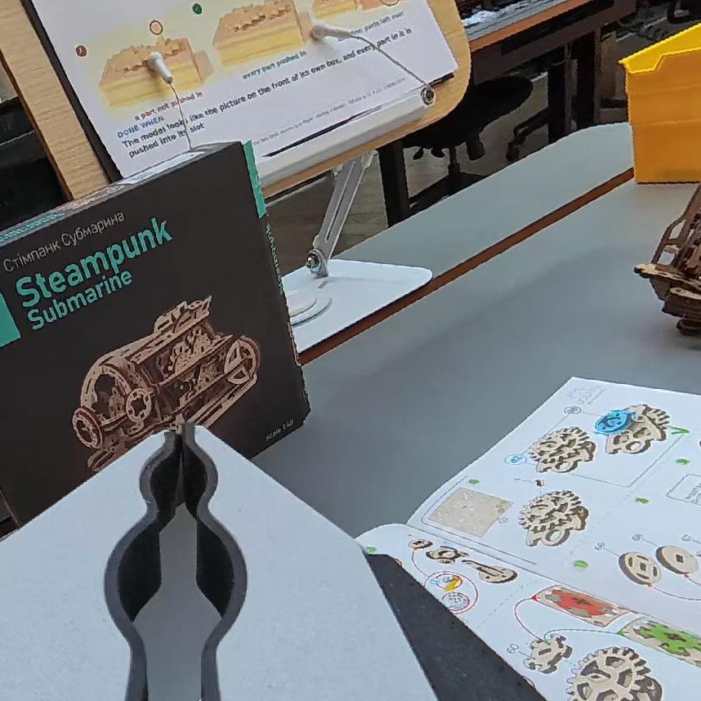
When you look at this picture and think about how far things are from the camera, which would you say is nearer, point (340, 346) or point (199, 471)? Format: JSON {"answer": "point (199, 471)"}
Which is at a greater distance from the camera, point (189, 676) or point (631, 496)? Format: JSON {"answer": "point (631, 496)"}
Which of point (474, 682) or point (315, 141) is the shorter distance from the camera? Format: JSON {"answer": "point (474, 682)"}
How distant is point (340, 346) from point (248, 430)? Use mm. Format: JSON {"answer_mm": 156}
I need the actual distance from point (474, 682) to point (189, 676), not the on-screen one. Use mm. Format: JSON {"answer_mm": 215}
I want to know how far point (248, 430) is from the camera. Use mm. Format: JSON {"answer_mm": 398}
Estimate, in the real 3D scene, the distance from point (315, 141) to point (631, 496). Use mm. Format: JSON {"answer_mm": 306}
